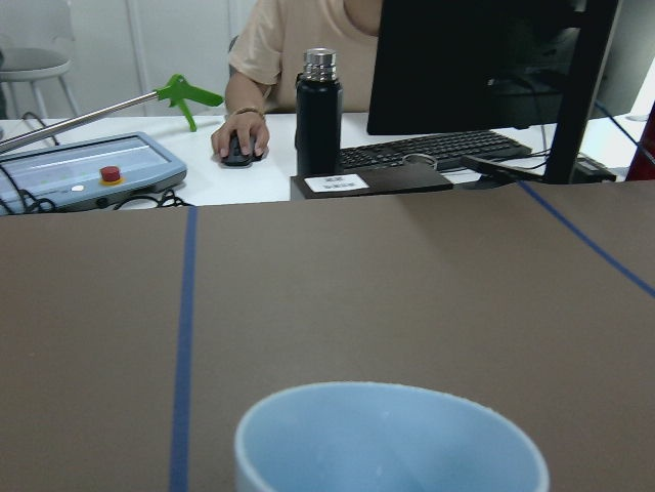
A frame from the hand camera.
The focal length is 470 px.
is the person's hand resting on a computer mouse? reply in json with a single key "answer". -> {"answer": "yes"}
Would the spot at (640, 199) be more than 260mm from the camera in this shot? -> Yes
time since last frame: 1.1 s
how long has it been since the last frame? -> 1.1 s
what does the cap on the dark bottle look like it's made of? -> it looks like it's made of shiny metal.
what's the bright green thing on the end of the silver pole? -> a trigger-style grip or handle
